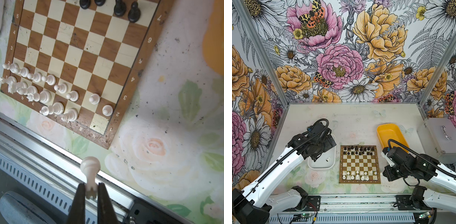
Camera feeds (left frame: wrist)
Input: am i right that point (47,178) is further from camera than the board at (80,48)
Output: Yes.
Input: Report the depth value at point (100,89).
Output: 19.4 cm.
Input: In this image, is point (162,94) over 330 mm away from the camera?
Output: No.
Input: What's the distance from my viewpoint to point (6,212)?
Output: 23.0 cm.
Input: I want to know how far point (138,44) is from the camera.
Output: 18.1 cm.
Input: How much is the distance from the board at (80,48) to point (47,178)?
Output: 24.8 cm.
